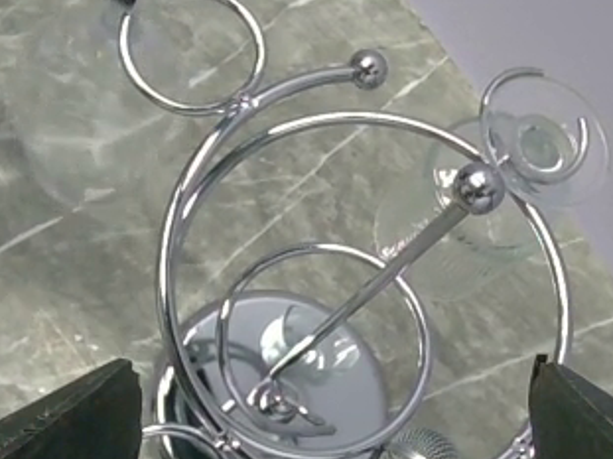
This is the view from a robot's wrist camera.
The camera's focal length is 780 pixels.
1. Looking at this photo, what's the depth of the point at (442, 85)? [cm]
59.2 centimetres
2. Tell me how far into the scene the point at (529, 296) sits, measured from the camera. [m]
0.548 metres
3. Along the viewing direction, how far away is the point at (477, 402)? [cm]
50.9 centimetres
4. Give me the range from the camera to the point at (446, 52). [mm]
604 millimetres
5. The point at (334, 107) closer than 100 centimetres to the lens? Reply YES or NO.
YES
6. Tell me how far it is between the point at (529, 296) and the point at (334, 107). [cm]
19.5 centimetres
